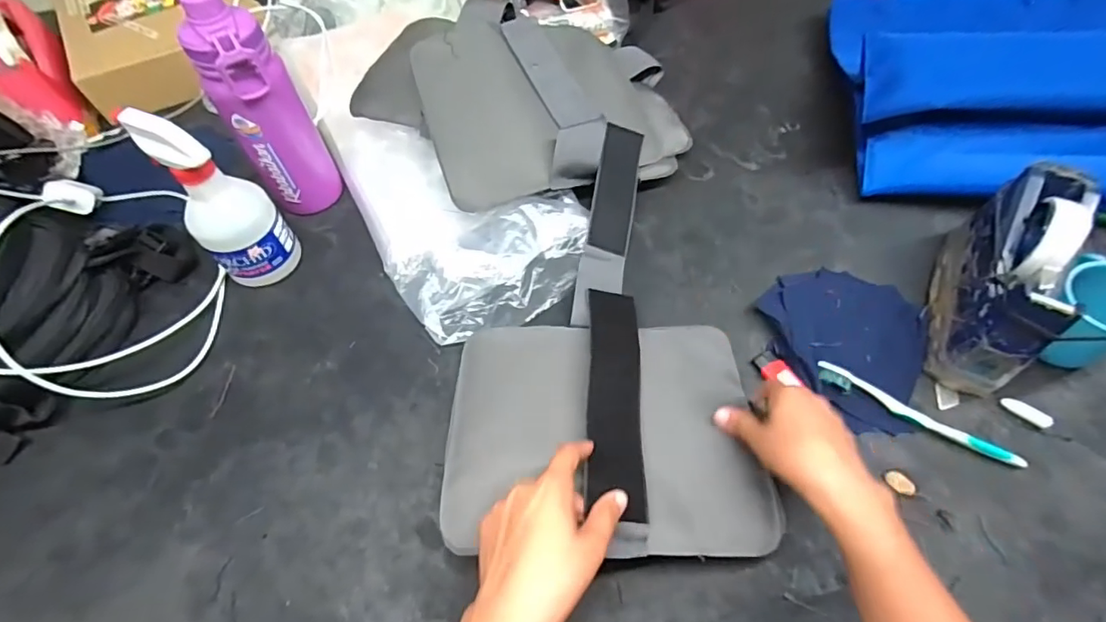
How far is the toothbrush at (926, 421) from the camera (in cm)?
47.0
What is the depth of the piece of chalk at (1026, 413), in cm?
46.8
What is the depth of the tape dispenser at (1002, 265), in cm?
48.1
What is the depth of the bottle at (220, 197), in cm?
50.4
